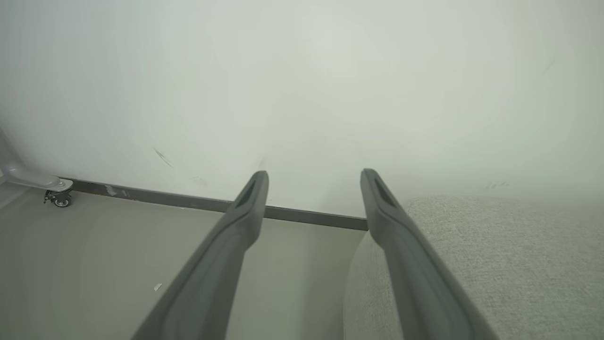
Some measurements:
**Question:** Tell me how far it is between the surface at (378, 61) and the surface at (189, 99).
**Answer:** About 37.5 cm.

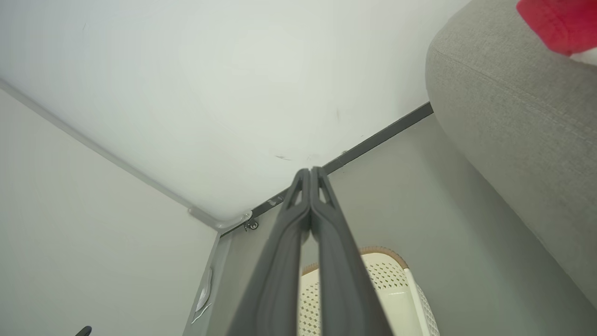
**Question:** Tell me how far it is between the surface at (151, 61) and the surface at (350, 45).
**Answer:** About 54.6 cm.

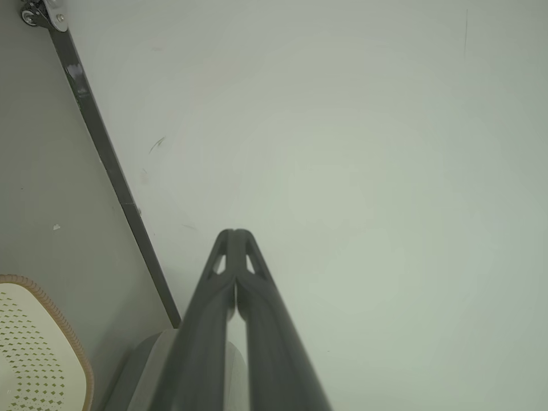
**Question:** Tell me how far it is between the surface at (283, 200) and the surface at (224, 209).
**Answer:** About 16.6 cm.

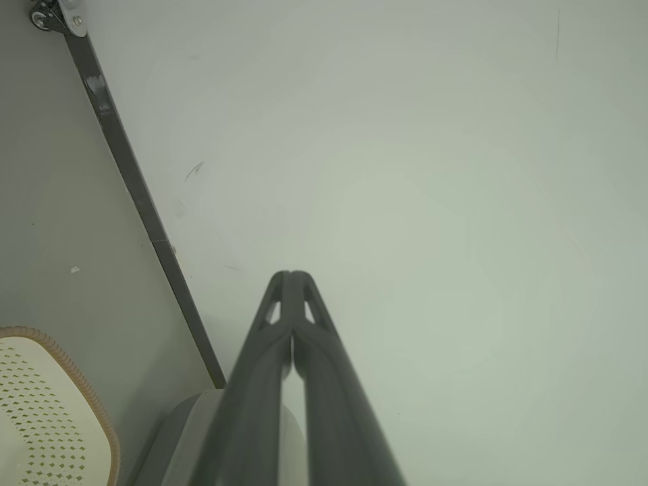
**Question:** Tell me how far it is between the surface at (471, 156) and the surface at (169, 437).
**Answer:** About 83.0 cm.

